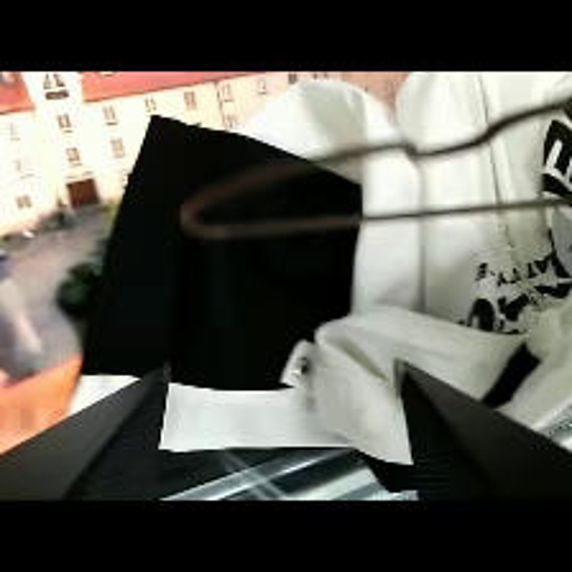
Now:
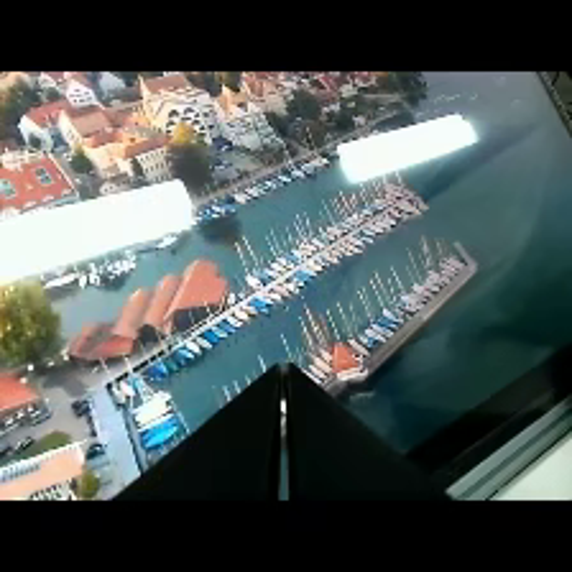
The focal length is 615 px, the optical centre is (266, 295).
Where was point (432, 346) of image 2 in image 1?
out of view
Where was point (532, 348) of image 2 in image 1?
out of view
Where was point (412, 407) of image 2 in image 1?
out of view
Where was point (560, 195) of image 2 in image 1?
out of view
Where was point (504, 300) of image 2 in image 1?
out of view
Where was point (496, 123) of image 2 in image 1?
out of view
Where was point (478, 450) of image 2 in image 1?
out of view
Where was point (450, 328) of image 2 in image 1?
out of view
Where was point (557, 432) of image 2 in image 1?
out of view
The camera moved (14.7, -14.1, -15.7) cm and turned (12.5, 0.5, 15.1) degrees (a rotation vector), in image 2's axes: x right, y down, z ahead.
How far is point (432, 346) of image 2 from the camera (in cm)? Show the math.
Match in image 1: out of view, so can't triangulate
Depth ≈ 75.1 cm
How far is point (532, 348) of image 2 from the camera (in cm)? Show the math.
Match in image 1: out of view, so can't triangulate
Depth ≈ 83.4 cm
